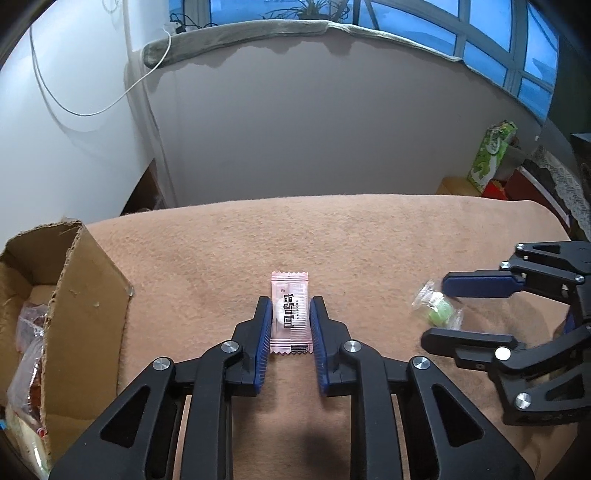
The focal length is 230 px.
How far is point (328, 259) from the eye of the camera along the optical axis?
14.8cm

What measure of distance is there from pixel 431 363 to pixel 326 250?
0.10 m

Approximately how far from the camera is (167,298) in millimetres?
127

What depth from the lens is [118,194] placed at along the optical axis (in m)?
0.36

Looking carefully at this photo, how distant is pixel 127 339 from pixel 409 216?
23.1 cm

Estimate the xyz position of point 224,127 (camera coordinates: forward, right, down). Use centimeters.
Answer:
(49.8, -17.0, -29.8)

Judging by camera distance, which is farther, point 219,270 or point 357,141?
point 357,141

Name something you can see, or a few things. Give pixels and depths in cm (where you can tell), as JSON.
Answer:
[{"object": "pink rectangular candy sachet", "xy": [289, 313], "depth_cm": 11.9}, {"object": "torn brown cardboard box", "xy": [88, 295]}, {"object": "pale wall", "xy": [314, 122], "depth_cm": 51.6}, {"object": "tan blanket", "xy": [332, 236], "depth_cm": 16.0}]

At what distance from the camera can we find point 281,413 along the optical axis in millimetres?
89

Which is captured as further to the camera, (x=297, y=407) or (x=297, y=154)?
(x=297, y=154)

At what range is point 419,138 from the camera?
0.56m

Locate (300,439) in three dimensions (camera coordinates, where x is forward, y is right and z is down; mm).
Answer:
(80, 4, 94)

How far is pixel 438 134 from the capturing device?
1.803 feet

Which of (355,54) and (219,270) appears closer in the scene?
(219,270)

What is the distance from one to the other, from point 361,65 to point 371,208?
46.8 cm

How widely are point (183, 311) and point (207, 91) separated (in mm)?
515

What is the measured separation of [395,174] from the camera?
66.6 cm

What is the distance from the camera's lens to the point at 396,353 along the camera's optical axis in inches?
4.24
